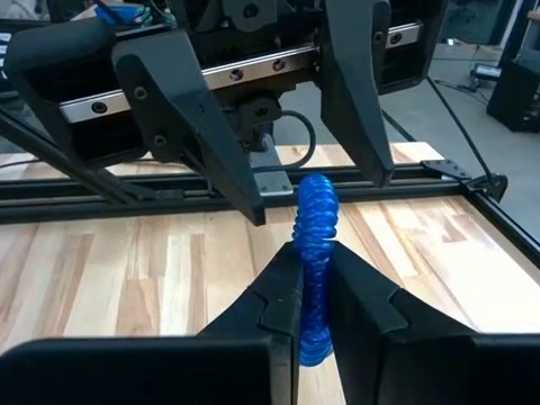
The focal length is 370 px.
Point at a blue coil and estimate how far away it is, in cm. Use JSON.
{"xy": [314, 253], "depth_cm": 9.3}
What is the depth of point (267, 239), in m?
0.463
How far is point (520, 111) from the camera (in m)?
2.988
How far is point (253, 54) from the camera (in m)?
0.163
